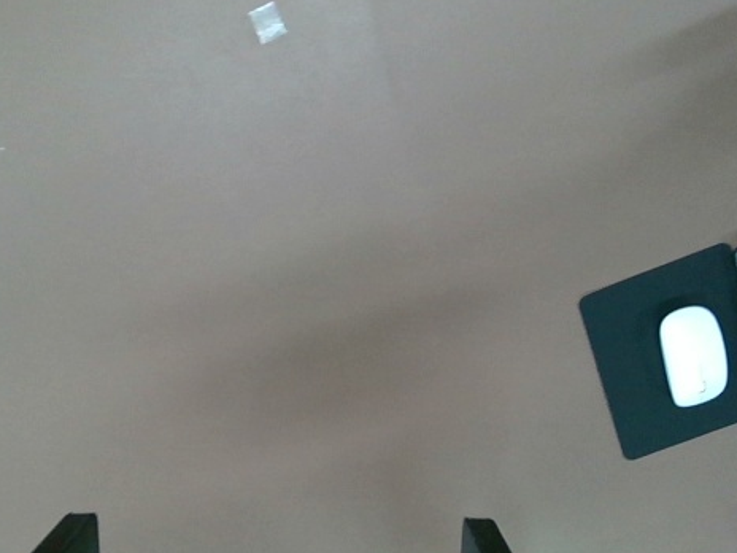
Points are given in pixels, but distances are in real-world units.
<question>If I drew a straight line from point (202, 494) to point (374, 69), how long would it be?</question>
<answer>486 mm.</answer>
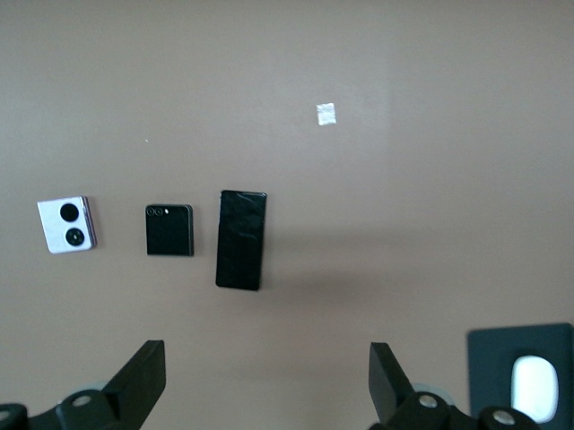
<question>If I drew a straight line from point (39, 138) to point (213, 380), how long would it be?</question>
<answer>488 mm.</answer>
